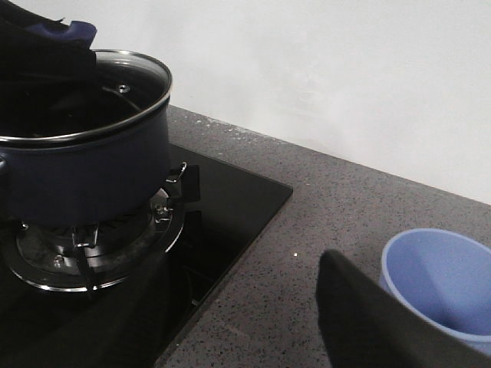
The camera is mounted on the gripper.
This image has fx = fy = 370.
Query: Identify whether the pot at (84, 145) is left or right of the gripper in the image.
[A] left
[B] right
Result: A
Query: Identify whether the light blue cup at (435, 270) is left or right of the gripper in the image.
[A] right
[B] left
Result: A
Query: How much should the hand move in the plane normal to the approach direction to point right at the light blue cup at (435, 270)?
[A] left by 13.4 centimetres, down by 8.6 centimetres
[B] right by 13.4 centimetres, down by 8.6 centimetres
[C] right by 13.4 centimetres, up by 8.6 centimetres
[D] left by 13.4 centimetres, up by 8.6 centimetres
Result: B
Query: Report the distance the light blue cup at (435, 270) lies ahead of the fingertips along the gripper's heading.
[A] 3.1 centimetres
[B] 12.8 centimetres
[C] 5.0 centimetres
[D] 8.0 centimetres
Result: B
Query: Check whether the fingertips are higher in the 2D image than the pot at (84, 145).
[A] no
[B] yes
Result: A
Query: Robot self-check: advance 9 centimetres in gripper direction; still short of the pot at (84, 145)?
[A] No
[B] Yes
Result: B
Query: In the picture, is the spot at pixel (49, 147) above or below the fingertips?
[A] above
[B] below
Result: A
